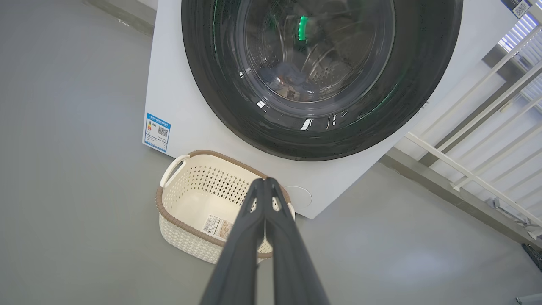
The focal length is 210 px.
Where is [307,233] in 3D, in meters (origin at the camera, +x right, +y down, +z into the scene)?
(0.118, 0.261, 0.642)

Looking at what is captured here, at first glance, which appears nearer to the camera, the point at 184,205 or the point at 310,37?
the point at 310,37

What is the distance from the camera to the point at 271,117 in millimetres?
451

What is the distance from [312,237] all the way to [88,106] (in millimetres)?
790

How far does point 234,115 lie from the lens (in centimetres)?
44.3

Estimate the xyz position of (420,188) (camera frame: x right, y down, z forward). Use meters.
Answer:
(1.039, 0.274, 1.406)

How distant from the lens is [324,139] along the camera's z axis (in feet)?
1.456

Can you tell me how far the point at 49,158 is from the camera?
457 mm

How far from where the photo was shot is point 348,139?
1.417 feet

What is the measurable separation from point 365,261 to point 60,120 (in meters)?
0.984

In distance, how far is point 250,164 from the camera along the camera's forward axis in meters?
0.563

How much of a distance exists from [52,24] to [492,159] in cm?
255.6

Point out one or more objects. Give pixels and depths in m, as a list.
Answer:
- white railing (493, 107): 1.186 m
- cream basket (186, 212): 0.516 m
- white washing machine (177, 85): 0.462 m
- clothes (291, 82): 0.458 m

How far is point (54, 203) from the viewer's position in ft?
1.320

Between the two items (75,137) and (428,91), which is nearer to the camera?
(428,91)

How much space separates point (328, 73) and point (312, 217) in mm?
441

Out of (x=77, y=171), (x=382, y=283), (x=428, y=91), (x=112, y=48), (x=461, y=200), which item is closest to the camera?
(x=428, y=91)

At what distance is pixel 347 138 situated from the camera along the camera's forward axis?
432 mm
